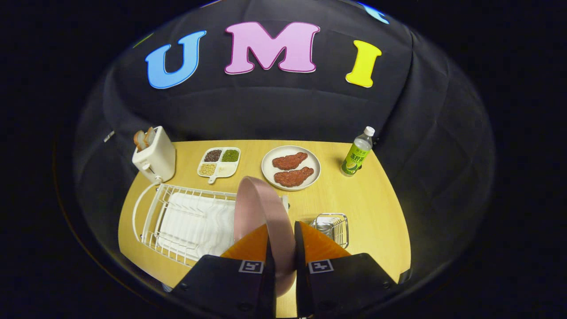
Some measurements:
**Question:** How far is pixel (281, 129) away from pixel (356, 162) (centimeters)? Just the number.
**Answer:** 38.0

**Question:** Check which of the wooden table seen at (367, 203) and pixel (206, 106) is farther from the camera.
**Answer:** pixel (206, 106)

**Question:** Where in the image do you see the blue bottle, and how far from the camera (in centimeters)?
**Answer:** not in the image

